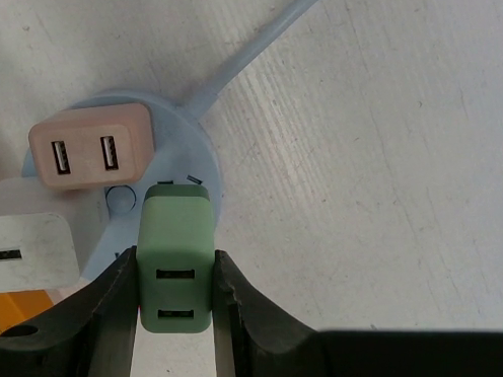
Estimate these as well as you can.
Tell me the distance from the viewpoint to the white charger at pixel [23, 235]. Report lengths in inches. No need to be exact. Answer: ~6 in
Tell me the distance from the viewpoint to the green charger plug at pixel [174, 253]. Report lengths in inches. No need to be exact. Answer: ~5 in
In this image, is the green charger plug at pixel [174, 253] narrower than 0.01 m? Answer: no
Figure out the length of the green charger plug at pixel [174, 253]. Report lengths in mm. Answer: ~56 mm
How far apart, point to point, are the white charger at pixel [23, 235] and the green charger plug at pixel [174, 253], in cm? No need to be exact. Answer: ~6 cm
